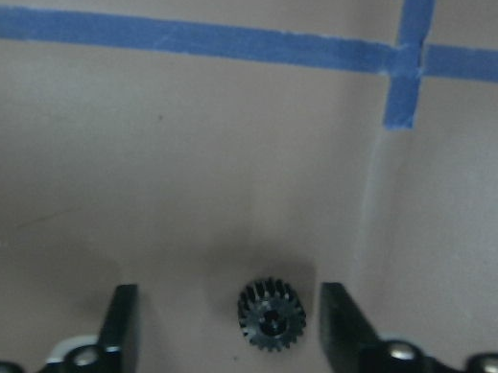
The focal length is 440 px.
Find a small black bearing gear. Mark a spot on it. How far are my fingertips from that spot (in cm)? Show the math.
Where the fingertips would meet: at (227, 303), depth ≈ 16.0 cm
Small black bearing gear: at (271, 311), depth ≈ 14.7 cm
Ahead = object depth - fingertip depth = 14.7 - 16.0 = -1.3 cm
Right of the fingertips ≈ 1.3 cm
Down from the fingertips ≈ -0.2 cm
Total distance = √(ahead² + right² + down²) = √((-1.3)² + 1.3² + (-0.2)²) = 1.8 cm
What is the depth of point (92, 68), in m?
0.14
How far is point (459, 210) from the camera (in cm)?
14.9
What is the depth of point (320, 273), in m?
0.15
